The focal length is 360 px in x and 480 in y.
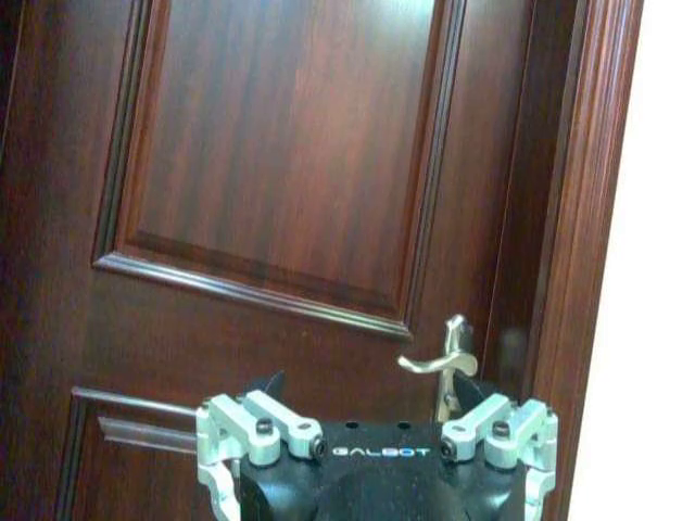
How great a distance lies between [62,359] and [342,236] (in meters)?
0.384

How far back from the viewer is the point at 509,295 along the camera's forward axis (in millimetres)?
510

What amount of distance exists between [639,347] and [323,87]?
0.516 metres

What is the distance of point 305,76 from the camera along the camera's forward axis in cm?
49.5

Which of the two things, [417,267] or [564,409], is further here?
[417,267]

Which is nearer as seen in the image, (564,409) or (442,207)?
(564,409)

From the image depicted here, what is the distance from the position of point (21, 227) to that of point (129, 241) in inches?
4.76

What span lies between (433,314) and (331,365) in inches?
6.49

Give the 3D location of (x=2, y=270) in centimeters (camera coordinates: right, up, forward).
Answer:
(-42.8, -0.5, 43.2)

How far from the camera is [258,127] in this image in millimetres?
486

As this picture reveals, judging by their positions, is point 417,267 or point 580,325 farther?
point 417,267

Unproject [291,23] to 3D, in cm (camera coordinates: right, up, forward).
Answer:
(-8.3, 25.4, 49.0)

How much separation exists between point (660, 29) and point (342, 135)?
1.466ft

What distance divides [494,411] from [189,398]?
1.460 ft

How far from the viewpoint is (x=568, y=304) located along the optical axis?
0.444 meters

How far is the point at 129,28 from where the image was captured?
1.476ft

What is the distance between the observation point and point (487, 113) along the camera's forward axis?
54.5cm

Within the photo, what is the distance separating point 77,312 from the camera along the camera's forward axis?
1.481ft

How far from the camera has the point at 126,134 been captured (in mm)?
452

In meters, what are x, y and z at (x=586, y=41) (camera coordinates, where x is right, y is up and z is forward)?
(0.310, 0.221, 0.459)

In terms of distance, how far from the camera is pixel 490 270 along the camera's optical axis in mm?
545
